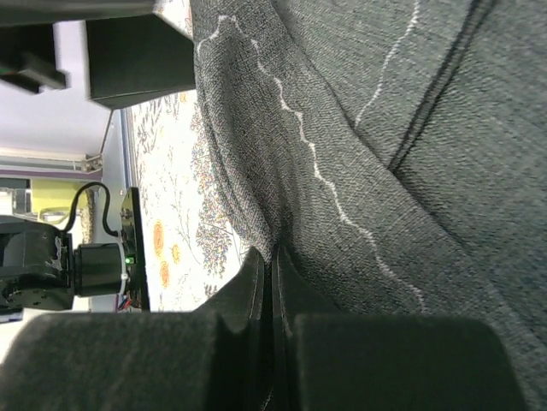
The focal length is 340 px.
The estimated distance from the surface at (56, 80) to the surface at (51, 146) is 0.586 m.
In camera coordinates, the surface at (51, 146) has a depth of 0.658 m.
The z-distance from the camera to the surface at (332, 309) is 0.083 m.
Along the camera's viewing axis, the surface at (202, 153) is 0.254 m out.
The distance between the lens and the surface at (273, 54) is 0.152 m.
